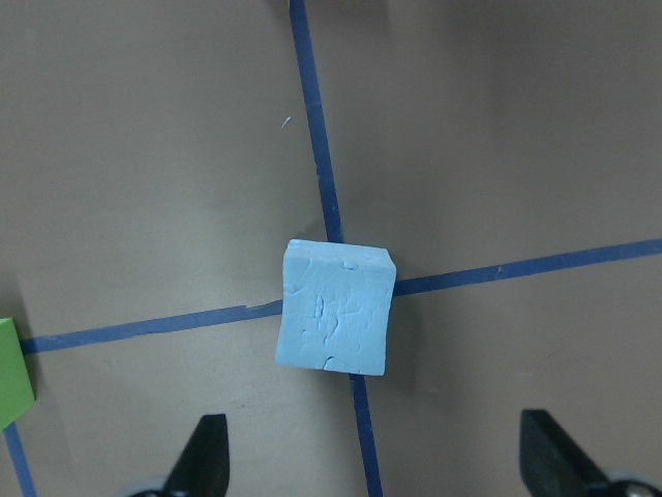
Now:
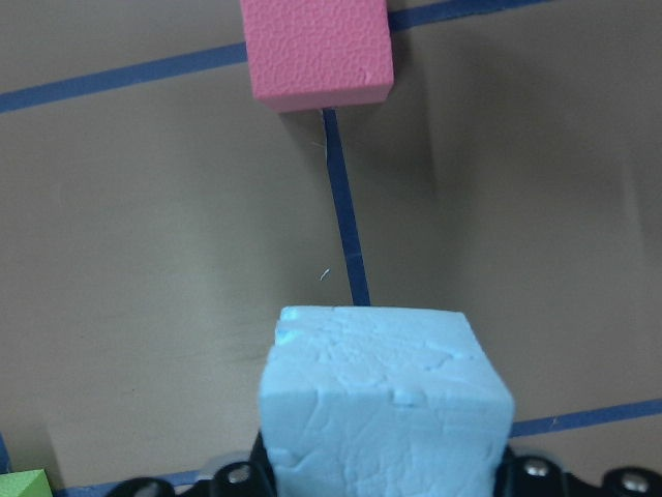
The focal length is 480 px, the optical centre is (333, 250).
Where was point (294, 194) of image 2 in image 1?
[257, 40]
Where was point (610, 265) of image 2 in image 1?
[552, 117]
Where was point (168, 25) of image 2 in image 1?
out of view
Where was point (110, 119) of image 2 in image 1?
out of view
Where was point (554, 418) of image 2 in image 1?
[499, 267]
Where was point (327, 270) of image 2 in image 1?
[289, 118]
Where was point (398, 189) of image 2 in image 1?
[356, 38]
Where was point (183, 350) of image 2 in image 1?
[150, 197]
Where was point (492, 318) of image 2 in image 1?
[443, 168]
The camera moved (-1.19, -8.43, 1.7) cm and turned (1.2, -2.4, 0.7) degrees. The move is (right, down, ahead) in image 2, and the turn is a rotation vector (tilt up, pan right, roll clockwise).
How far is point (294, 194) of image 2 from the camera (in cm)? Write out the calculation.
Match in image 1: (257, 40)
Lens distortion: small
Corrected for the turn = (257, 40) rotated by (-1.2, 2.4, -0.7) degrees = (276, 54)
Shift in y = 54 - 194 = -140 px
Pixels from centre = 54 - 250 = -196 px
Depth = (focal length * move down - pixels from centre * move ahead) / shift = (480 * (-8.43) - (-196) * 1.7) / (-140) = (-4046.4 - (-333.2)) / (-140) = -3713.2 / (-140) = 26.5 cm
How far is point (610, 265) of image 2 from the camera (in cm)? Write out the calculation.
Match in image 1: (552, 117)
Lens distortion: small
Corrected for the turn = (552, 117) rotated by (-1.2, 2.4, -0.7) degrees = (574, 122)
Shift in y = 122 - 265 = -143 px
Pixels from centre = 122 - 250 = -128 px
Depth = (focal length * move down - pixels from centre * move ahead) / shift = (480 * (-8.43) - (-128) * 1.7) / (-143) = (-4046.4 - (-217.6)) / (-143) = -3828.8 / (-143) = 26.8 cm
